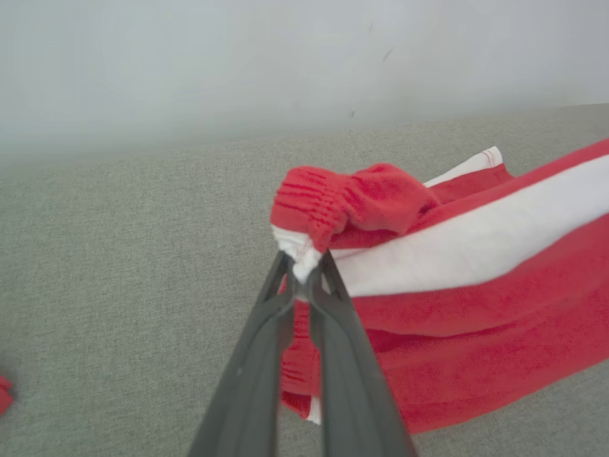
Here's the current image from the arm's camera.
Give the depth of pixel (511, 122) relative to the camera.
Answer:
around 364 mm
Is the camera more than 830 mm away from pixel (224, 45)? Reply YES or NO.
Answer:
NO
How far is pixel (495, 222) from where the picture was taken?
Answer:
around 107 mm
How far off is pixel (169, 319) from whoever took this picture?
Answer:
around 194 mm
